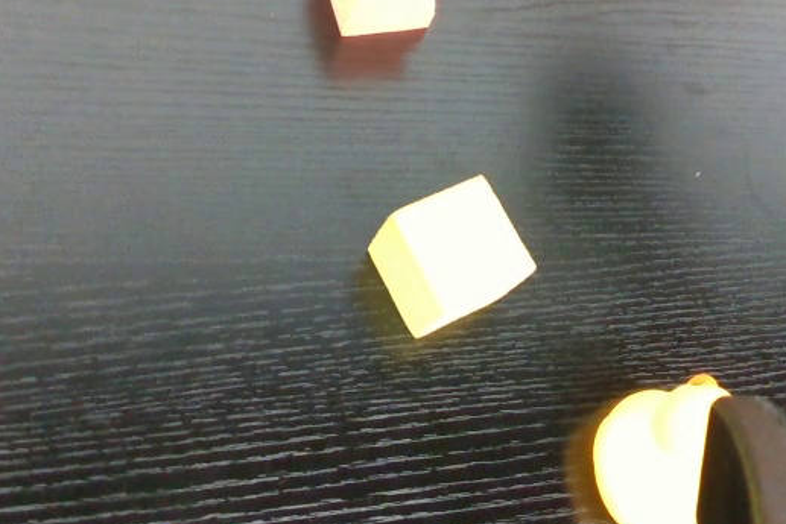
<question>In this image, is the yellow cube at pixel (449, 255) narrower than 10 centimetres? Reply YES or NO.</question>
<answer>YES</answer>
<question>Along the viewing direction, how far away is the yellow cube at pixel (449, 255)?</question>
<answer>295 millimetres</answer>
